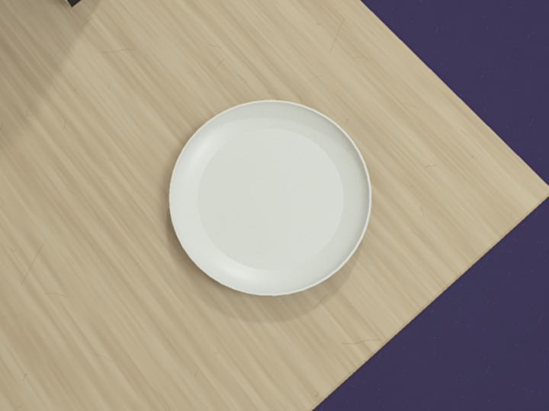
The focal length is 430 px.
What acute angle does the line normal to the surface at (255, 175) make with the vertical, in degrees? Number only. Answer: 0
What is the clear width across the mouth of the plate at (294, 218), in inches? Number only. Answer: 5.1
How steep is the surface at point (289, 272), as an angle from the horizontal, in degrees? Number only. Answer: 21
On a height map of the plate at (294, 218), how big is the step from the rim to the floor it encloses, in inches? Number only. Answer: 0.4
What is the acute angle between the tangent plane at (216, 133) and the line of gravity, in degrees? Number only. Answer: 62
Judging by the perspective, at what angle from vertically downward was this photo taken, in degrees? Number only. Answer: 13
